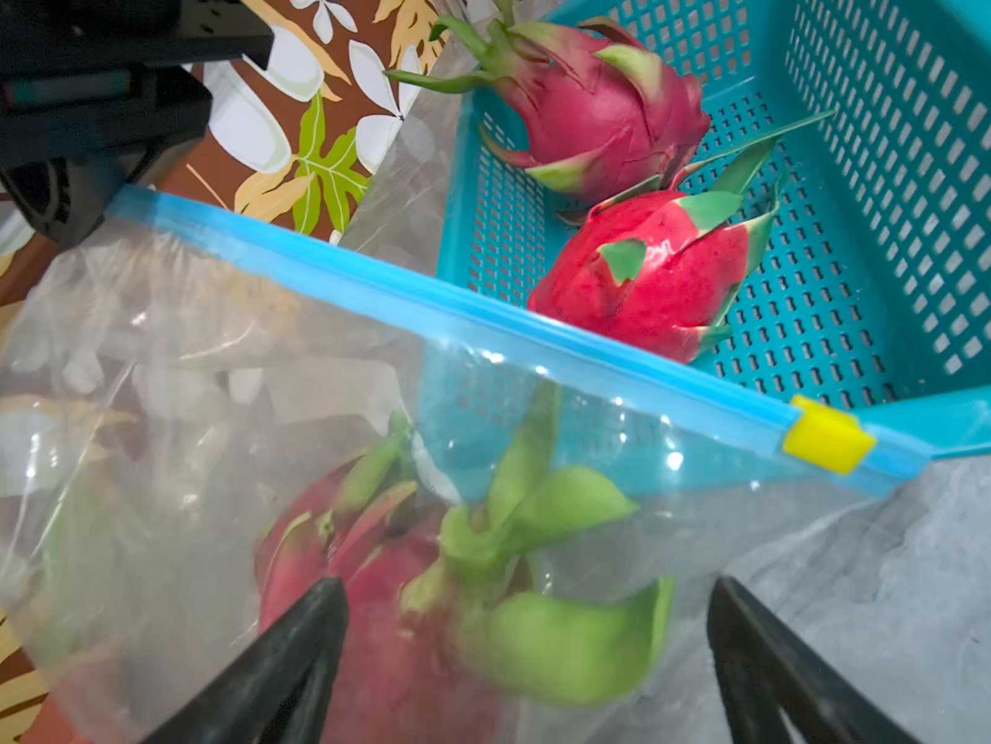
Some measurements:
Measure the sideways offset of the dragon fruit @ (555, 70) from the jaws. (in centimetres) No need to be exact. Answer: 2 right
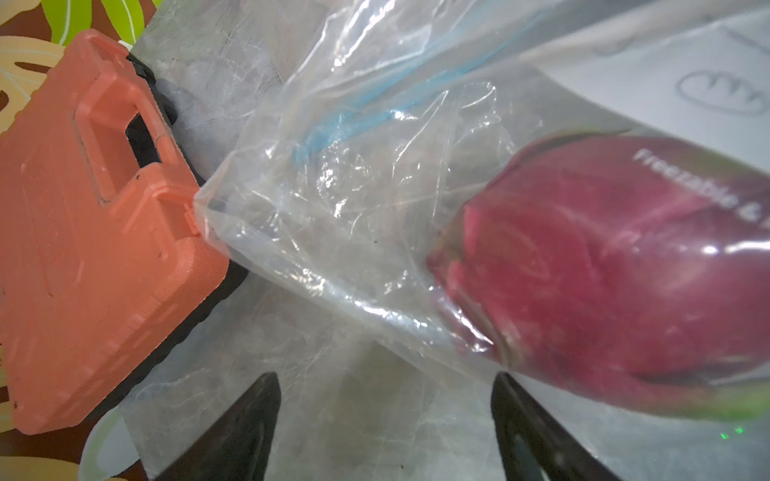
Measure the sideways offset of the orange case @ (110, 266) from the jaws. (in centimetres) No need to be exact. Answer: 18 left
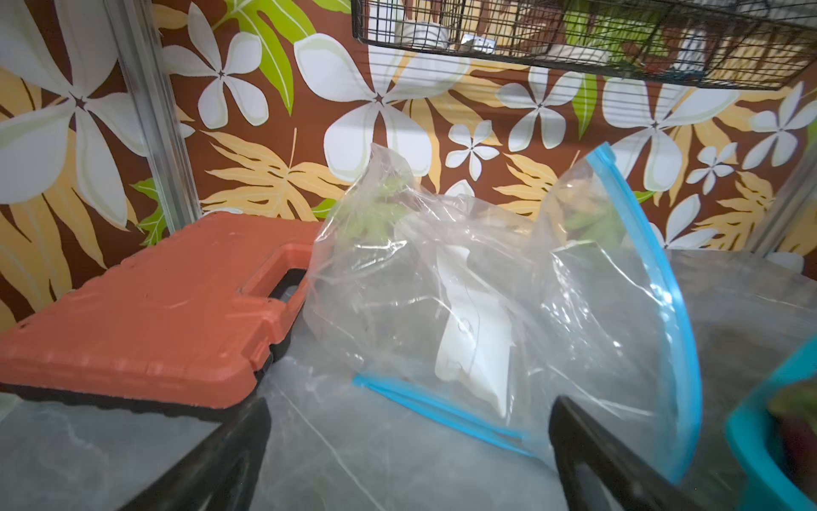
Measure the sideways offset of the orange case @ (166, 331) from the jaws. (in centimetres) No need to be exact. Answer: 19 left
